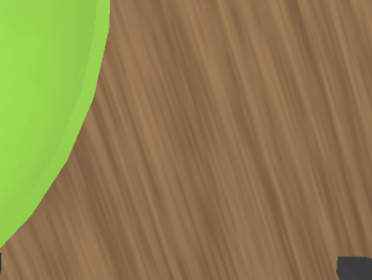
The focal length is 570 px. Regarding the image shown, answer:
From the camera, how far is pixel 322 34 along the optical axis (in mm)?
191

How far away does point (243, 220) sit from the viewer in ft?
0.67

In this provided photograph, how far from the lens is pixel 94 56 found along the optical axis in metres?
0.12

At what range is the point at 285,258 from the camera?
210mm

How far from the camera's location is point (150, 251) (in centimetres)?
20.4

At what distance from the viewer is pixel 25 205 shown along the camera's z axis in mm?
130

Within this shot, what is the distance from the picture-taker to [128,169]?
196mm

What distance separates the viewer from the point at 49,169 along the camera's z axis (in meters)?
0.13

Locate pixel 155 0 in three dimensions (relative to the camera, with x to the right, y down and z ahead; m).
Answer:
(-0.010, -0.045, 0.183)

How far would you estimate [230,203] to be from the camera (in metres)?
0.20
